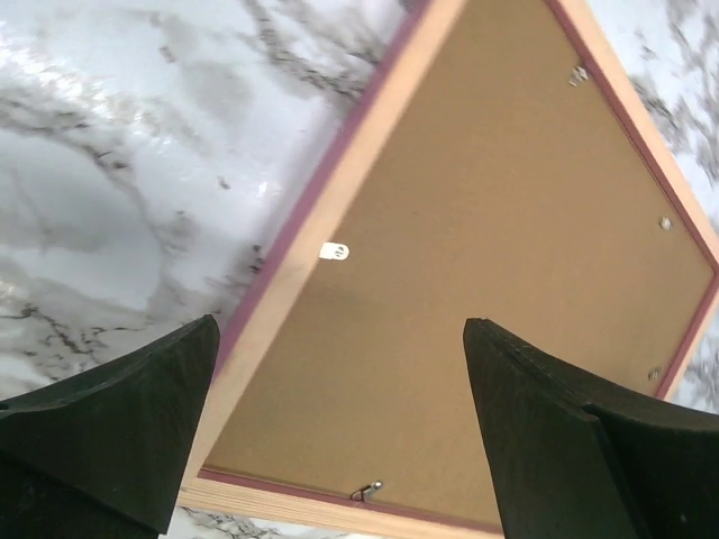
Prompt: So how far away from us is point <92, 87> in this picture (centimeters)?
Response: 16.1 cm

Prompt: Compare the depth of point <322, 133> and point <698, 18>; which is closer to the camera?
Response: point <322, 133>

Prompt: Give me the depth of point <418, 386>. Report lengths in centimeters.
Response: 26.5 cm

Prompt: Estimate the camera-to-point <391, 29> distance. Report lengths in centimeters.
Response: 21.6 cm

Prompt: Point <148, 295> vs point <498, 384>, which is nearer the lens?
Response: point <498, 384>

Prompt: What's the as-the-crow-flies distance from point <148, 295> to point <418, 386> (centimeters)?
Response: 15.8 cm

